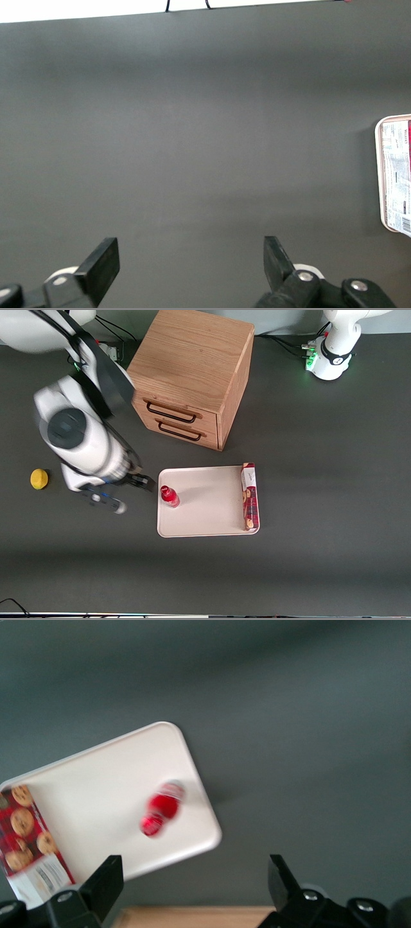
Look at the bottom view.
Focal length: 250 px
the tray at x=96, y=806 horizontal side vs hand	Left.
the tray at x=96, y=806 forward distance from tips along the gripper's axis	33.2 centimeters.
